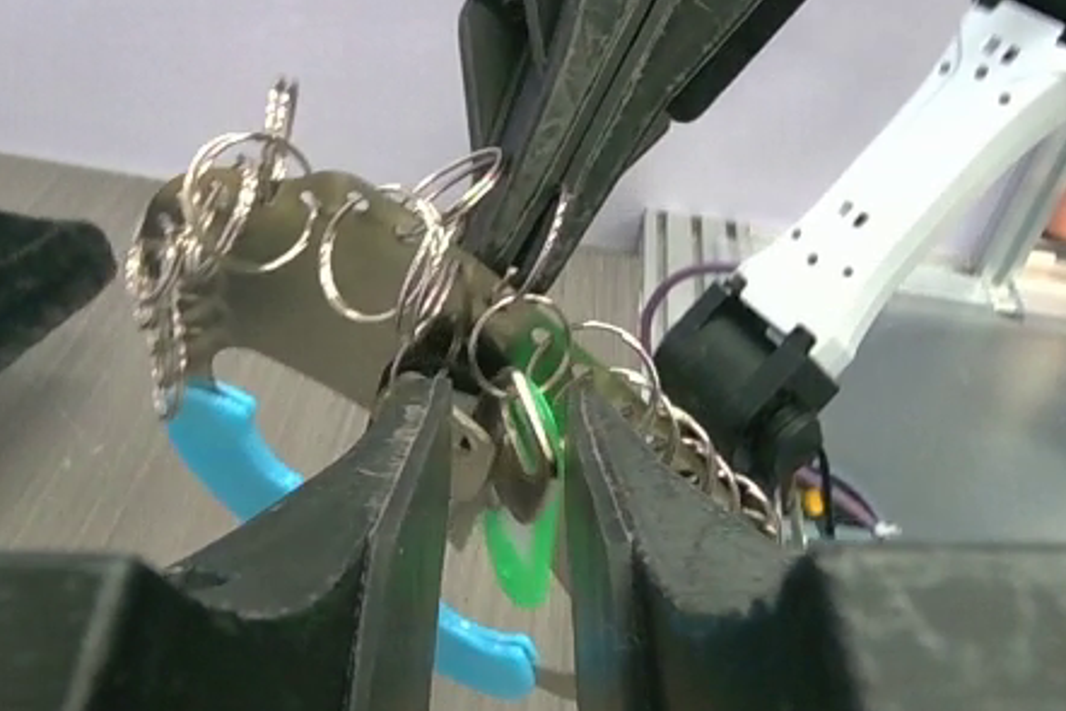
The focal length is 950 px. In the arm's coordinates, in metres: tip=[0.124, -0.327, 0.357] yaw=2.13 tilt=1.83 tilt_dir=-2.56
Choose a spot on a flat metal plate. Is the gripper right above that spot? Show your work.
Flat metal plate: at (336, 254)
Spot straight below the gripper: (496, 451)
Gap right in the image ≈ -0.029 m
Gap up in the image ≈ 0.017 m
Image right, in the arm's axes = (cos(yaw), sin(yaw)) = (cos(2.13), sin(2.13)) = (-0.531, 0.848)
Image up, in the arm's axes = (-sin(yaw), cos(yaw)) = (-0.848, -0.531)
Move = gap right · image right + gap up · image up = -0.029 · (-0.531, 0.848) + 0.017 · (-0.848, -0.531) = (0.001, -0.034) m
New position = tip + move = (0.124, -0.327) + (0.001, -0.034) = (0.125, -0.361) m
Length of the move = √(0.001² + (-0.034)²) = 0.034 m
Lined up (within 0.02 m)? 0.034 ≥ 0.02, so no
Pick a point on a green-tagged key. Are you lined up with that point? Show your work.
Green-tagged key: at (534, 413)
Spot straight below the gripper: (496, 451)
Gap right in the image ≈ 0.006 m
Gap up in the image ≈ 0.004 m
Image right, in the arm's axes = (cos(yaw), sin(yaw)) = (cos(2.13), sin(2.13)) = (-0.531, 0.848)
Image up, in the arm's axes = (-sin(yaw), cos(yaw)) = (-0.848, -0.531)
Move = gap right · image right + gap up · image up = 0.006 · (-0.531, 0.848) + 0.004 · (-0.848, -0.531) = (-0.007, 0.003) m
New position = tip + move = (0.124, -0.327) + (-0.007, 0.003) = (0.117, -0.324) m
Length of the move = √((-0.007)² + 0.003²) = 0.008 m
Lined up (within 0.02 m)? 0.008 < 0.02, so yes
